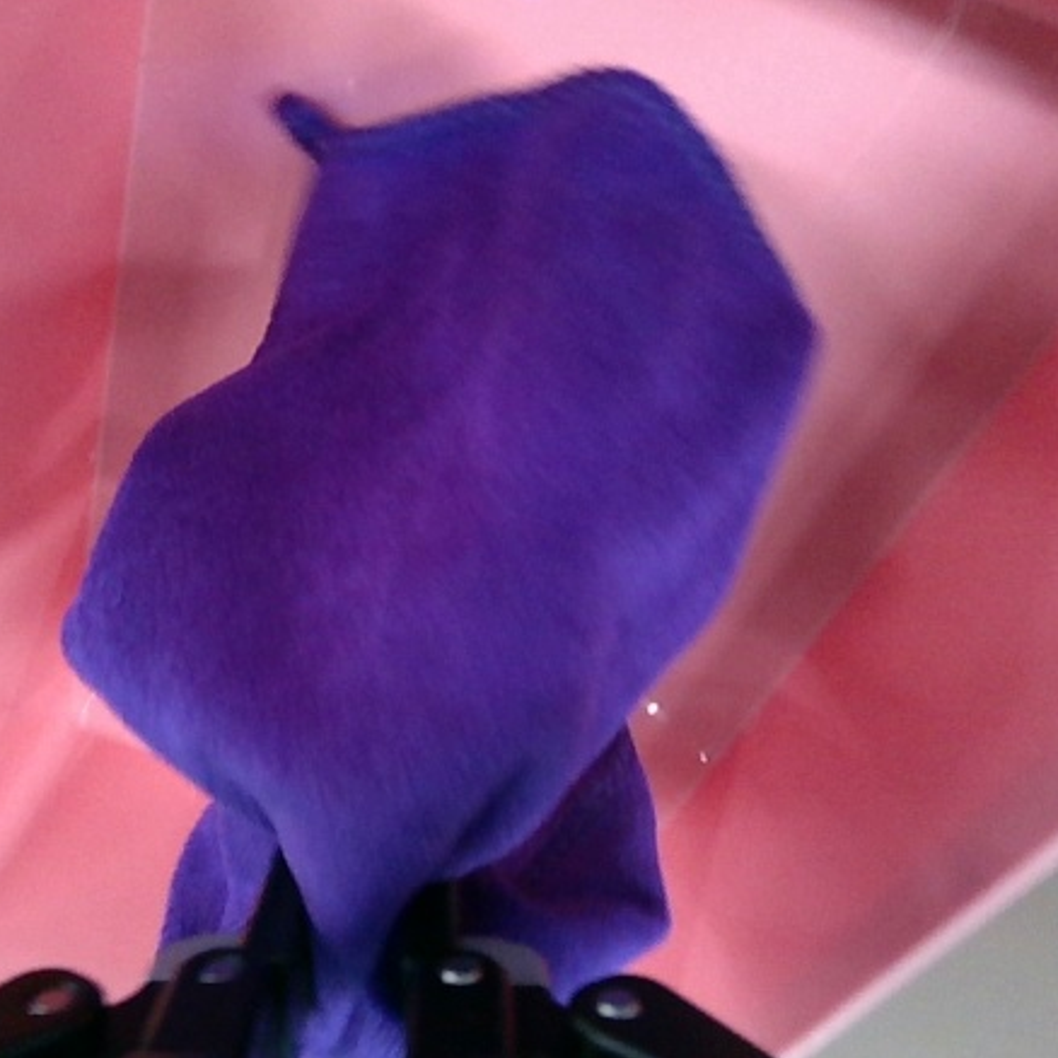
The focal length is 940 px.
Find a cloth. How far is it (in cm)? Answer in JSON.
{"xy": [402, 568], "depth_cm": 14.8}
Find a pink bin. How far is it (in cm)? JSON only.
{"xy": [943, 677], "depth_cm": 22.3}
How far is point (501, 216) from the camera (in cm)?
18.7
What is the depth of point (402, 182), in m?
0.194
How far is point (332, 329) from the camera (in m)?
0.196
